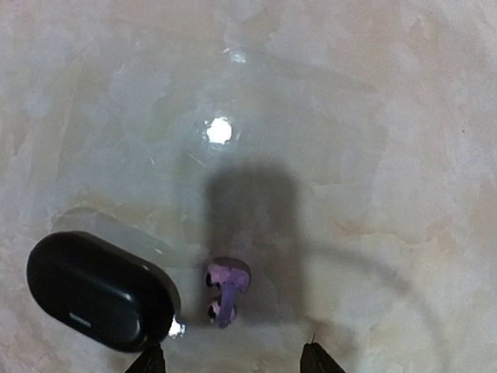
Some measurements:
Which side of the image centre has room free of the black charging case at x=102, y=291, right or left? right
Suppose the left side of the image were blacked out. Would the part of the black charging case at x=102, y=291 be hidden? yes
